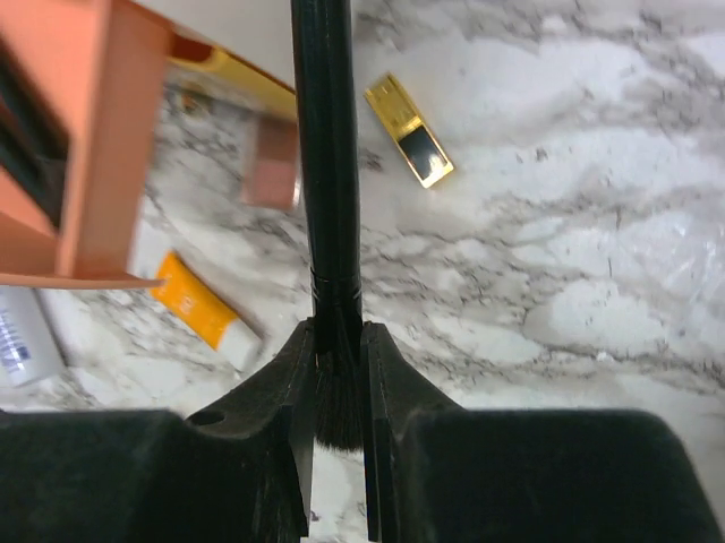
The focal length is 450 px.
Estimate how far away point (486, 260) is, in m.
0.299
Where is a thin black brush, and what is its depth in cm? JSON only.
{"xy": [321, 22], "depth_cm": 8.6}
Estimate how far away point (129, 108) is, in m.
0.145
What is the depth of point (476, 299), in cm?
30.4
